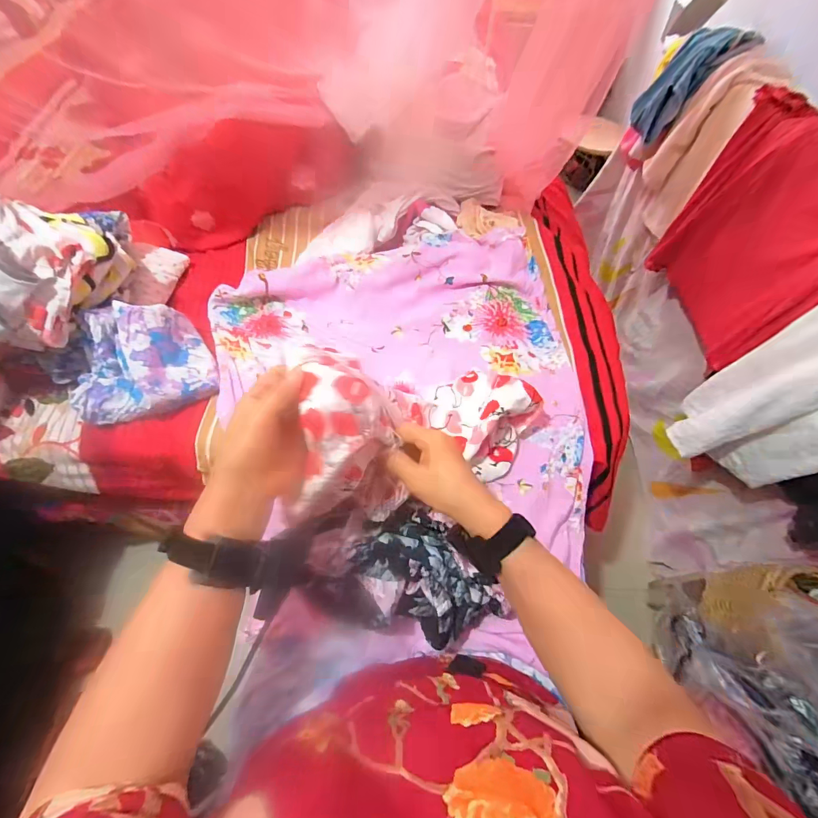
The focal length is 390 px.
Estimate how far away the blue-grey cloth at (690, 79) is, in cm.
86.3
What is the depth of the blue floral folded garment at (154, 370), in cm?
55.8
